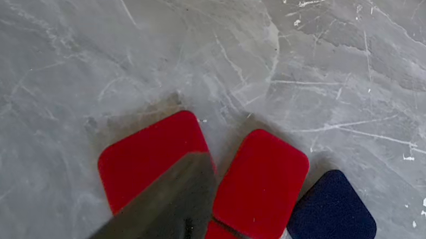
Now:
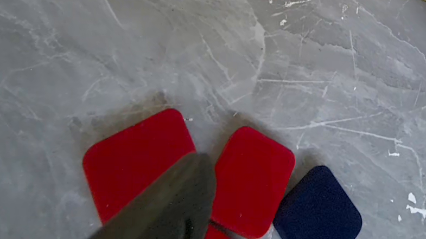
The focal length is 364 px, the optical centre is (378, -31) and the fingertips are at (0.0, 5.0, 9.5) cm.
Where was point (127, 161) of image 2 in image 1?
[141, 162]
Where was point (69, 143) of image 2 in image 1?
[85, 144]
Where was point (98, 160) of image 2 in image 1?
[112, 161]
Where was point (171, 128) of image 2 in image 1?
[184, 130]
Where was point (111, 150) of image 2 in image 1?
[125, 151]
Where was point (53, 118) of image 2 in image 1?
[70, 119]
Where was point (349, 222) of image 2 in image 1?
[363, 227]
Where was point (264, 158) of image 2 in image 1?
[277, 161]
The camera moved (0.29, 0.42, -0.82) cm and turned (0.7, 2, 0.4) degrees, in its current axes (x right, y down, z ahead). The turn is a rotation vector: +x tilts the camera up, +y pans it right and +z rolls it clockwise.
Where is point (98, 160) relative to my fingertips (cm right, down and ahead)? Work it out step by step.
In image 1: (112, 161)
Lens distortion: small
Without the rotation = (112, 161) rotated by (-0.7, -2, -0.4) degrees = (92, 174)
Shift in y = 174 - 160 = 14 px
Pixels from centre = 174 - (-31) = 205 px
Depth = (focal length · move down - pixels from centre · move ahead) / shift = (364 · 0.42 - 205 · (-0.82)) / 14 = (152.88 - (-168.1)) / 14 = 320.98 / 14 = 22.9 cm
Right of the camera ≈ -17.7 cm
Down from the camera ≈ 11.3 cm
From the fingertips = (right, down, depth) - fingertips = (-17.7, 11.3, 22.9) - (0.0, 5.0, 9.5) = (-17.7, 6.3, 13.4) cm
Is that point where the fingertips would close? no
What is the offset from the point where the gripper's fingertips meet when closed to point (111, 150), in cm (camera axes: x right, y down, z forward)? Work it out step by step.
In image 1: (125, 151)
Lens distortion: small
Without the rotation = (125, 151) rotated by (-0.7, -2, -0.4) degrees = (105, 163)
Shift in y = 163 - 150 = 13 px
Pixels from centre = 163 - (-31) = 194 px
Depth = (focal length · move down - pixels from centre · move ahead) / shift = (364 · 0.42 - 194 · (-0.82)) / 13 = (152.88 - (-159.08)) / 13 = 311.96 / 13 = 24.0 cm
Right of the camera ≈ -17.6 cm
Down from the camera ≈ 11.2 cm
From the fingertips = (right, down, depth) - fingertips = (-17.6, 11.2, 24.0) - (0.0, 5.0, 9.5) = (-17.6, 6.2, 14.5) cm
Is that point where the fingertips would close? no
